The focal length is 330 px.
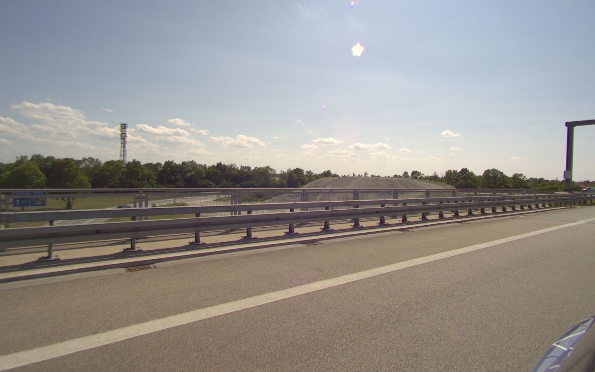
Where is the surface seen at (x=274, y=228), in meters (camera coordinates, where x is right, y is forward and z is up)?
(-0.67, 9.50, -1.17)

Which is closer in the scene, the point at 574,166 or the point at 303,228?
the point at 303,228

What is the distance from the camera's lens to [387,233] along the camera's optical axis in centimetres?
1001

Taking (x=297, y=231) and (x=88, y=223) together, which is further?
(x=297, y=231)

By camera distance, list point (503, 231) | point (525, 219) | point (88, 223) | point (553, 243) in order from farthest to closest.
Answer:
point (525, 219)
point (503, 231)
point (553, 243)
point (88, 223)

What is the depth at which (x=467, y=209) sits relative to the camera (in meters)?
17.1

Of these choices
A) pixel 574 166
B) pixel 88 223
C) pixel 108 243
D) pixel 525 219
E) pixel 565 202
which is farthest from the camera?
pixel 574 166

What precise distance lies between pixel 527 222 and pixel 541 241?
17.6ft

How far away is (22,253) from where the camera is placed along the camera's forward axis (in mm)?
6036

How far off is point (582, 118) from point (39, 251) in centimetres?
4050

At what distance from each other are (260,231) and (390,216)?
6.20 meters

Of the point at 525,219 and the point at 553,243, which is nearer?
the point at 553,243

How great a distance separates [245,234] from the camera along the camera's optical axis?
852 centimetres

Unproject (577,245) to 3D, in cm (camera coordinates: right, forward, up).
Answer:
(688, 806, -140)

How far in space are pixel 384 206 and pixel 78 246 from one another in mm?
8521

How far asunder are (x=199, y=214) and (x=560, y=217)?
16296mm

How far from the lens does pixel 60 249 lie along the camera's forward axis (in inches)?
254

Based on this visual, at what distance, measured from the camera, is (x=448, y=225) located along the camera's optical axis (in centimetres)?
1197

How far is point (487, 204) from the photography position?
1582cm

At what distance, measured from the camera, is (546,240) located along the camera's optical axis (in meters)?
8.74

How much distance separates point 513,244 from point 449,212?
24.6 ft

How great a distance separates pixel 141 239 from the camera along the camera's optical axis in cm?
751

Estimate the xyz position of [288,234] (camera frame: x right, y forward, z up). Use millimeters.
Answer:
(-233, 8758, -1244)
